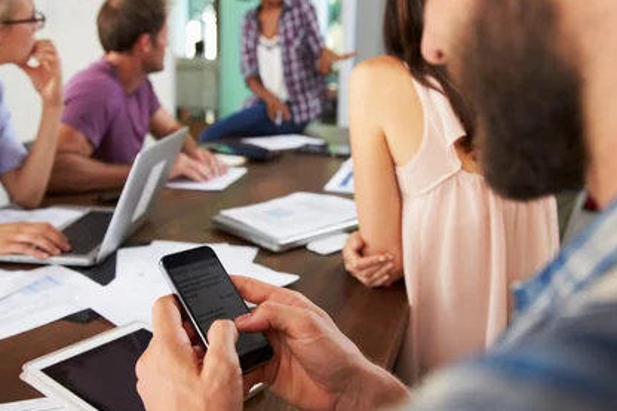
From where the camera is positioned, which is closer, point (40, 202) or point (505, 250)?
point (505, 250)

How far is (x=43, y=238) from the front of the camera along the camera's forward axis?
1.15 meters

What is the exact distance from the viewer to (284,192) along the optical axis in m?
1.68

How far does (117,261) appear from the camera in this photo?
1.17 m

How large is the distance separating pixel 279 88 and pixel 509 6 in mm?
3532

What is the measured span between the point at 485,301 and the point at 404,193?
10.2 inches

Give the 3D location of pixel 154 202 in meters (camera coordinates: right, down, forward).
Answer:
(-0.34, -0.01, 1.42)

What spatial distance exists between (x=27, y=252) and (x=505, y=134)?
95cm

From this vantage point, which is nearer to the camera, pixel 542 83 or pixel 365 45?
pixel 542 83

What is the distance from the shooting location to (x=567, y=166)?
1.38 feet

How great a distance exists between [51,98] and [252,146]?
68 centimetres

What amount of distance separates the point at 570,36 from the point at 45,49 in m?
1.66

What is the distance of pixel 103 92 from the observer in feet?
6.68

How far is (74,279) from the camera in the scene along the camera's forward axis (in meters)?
1.08

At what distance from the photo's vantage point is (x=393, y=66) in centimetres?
117

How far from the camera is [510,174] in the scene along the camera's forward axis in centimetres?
47

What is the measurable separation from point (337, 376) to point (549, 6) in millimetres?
474

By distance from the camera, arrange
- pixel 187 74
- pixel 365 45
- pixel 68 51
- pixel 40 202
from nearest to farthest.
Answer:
1. pixel 40 202
2. pixel 68 51
3. pixel 365 45
4. pixel 187 74

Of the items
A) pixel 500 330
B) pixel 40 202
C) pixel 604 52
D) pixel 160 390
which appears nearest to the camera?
pixel 604 52

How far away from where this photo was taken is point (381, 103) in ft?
3.79

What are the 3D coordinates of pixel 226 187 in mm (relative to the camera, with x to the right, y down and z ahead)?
(-226, -50, 1736)

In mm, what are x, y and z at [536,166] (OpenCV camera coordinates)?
(162, -27, 436)
